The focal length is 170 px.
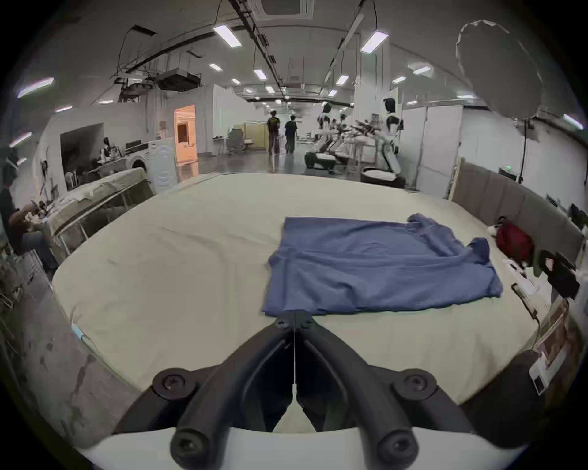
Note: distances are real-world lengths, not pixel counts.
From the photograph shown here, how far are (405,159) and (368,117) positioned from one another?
103.27 inches

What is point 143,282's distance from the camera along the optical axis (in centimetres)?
26.8

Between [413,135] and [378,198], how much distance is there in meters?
3.457

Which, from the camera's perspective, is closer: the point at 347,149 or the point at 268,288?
the point at 268,288

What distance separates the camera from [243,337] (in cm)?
21.3

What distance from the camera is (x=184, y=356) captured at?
0.172 metres

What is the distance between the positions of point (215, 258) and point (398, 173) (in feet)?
9.430

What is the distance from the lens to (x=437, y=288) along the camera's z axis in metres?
0.282

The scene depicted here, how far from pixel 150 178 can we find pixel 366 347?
280.1cm

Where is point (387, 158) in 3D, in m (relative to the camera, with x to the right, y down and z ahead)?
(1.444, -1.204, 2.279)

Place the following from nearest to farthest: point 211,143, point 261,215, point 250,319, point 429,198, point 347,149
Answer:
point 250,319, point 261,215, point 429,198, point 347,149, point 211,143

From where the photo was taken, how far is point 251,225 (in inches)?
18.98

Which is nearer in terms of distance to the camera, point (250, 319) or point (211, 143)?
point (250, 319)

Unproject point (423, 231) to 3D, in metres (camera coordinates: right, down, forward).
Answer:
(0.433, -0.015, 0.481)

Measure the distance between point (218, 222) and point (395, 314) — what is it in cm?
50.1

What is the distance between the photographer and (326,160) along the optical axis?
3520 millimetres

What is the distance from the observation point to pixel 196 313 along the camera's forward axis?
0.237 metres

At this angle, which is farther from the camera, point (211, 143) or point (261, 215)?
point (211, 143)

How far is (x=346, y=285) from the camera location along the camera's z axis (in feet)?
0.938

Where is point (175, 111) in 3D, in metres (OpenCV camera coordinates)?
(-4.873, -5.104, 4.844)

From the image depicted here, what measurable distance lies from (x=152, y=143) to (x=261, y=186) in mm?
2164

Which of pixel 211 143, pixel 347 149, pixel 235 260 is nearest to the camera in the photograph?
pixel 235 260

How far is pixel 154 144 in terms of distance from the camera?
1653 millimetres
